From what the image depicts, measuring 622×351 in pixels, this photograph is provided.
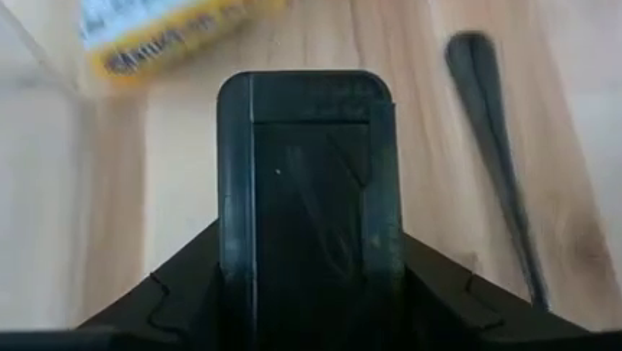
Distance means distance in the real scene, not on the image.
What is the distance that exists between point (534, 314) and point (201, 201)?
5.90 inches

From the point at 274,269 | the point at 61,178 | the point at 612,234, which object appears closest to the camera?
the point at 274,269

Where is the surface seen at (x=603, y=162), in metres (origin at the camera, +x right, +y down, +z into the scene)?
(0.109, -0.005, 0.188)

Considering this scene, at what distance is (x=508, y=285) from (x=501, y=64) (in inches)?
3.52

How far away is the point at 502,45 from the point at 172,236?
161 mm

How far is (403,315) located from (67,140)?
0.188 m

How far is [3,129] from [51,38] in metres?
0.053

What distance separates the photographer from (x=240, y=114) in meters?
0.079

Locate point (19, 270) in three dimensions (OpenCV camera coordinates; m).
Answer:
(-0.128, 0.042, 0.193)

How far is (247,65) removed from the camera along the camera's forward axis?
0.213m

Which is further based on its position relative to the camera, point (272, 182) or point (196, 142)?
point (196, 142)

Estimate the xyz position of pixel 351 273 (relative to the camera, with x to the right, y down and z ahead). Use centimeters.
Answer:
(0.6, 1.6, 7.6)

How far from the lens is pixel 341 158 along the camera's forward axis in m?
0.079

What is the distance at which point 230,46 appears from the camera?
21.6 centimetres

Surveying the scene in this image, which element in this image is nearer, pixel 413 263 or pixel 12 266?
pixel 413 263

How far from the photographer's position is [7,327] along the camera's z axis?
7.35 inches

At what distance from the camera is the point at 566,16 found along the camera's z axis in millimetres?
206

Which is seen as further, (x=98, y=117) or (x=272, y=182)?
(x=98, y=117)

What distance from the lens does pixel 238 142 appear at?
3.08 inches

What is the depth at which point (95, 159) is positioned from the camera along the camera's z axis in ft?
0.674

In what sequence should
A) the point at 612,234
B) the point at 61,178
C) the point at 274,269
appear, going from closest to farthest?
the point at 274,269 → the point at 612,234 → the point at 61,178

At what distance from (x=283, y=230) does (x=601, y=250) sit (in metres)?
0.150

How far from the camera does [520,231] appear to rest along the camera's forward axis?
0.183 metres
